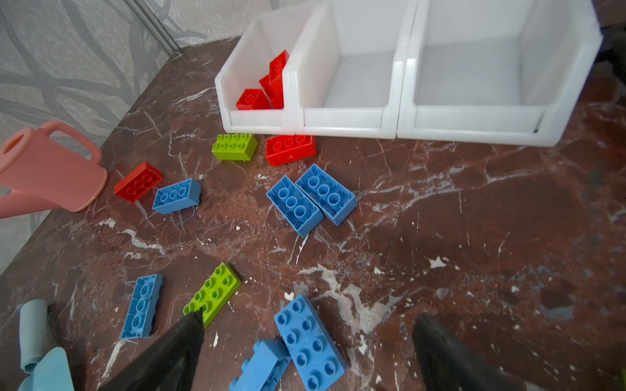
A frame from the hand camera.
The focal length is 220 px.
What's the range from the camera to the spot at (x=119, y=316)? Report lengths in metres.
0.281 metres
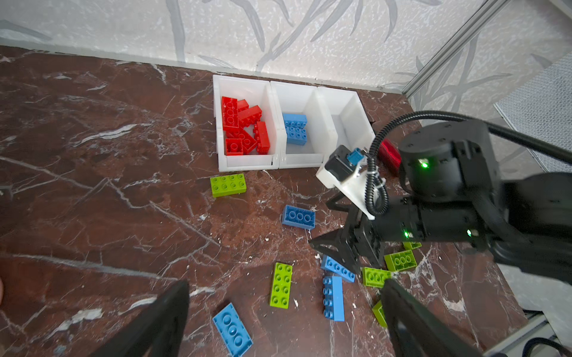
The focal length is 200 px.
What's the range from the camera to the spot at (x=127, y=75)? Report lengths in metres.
0.437 metres
